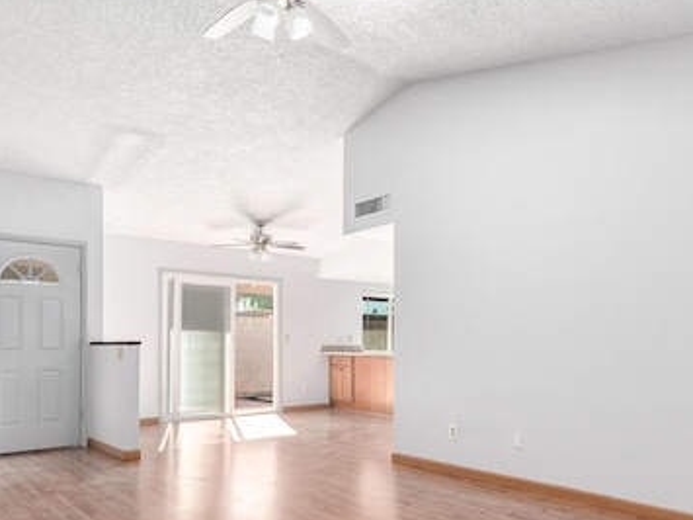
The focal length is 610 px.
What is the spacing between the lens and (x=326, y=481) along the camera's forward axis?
5.01 metres

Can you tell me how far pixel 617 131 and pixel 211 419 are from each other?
21.8 feet

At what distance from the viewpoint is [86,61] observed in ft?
15.4

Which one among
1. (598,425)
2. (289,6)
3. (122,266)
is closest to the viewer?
(289,6)

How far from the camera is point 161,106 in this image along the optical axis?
539cm

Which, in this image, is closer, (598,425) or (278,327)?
(598,425)

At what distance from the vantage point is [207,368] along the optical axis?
8937mm

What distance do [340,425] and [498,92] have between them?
4.91 metres

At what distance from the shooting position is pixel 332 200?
26.5ft

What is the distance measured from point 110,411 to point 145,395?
7.22 ft

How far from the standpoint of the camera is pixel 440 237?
215 inches

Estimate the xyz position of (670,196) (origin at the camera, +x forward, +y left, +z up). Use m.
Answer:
(4.03, -2.17, 0.42)

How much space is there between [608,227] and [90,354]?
5.39 m

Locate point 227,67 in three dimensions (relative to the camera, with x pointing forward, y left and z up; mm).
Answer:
(4940, 926, 1499)

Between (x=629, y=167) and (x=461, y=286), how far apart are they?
1650 mm

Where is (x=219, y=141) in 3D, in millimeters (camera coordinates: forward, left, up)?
(6185, 1246, 1157)

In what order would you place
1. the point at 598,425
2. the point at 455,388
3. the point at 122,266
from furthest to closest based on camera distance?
the point at 122,266 → the point at 455,388 → the point at 598,425

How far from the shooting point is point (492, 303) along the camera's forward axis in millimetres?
4988

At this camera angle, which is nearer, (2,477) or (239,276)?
(2,477)

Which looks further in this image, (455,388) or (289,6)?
(455,388)

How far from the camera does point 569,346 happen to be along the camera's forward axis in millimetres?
4454

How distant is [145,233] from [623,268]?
635 cm

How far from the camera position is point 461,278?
17.2ft
